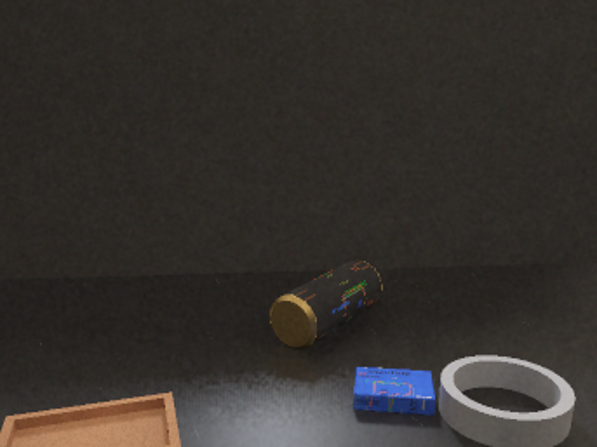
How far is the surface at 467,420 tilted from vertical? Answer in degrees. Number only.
0

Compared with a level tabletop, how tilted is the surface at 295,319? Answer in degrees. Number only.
90

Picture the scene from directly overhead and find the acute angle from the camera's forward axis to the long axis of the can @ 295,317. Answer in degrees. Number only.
35

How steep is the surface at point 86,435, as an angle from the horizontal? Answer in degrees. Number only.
0

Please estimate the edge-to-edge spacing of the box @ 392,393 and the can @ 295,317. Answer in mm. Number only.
56

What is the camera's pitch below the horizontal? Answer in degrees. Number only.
14

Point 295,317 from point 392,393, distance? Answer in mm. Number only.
125

